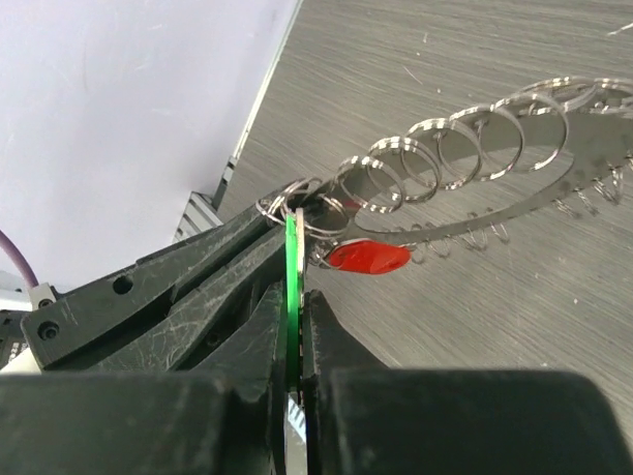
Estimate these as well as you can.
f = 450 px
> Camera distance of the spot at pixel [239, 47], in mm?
Roughly 689 mm
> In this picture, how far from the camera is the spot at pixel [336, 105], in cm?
Roughly 56.2 cm
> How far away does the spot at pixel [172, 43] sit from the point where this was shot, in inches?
Roughly 24.9 in
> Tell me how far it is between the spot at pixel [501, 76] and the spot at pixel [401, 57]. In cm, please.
Roughly 12.4 cm
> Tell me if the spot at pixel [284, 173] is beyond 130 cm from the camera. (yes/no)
No
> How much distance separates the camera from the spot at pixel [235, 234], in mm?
Roughly 155 mm
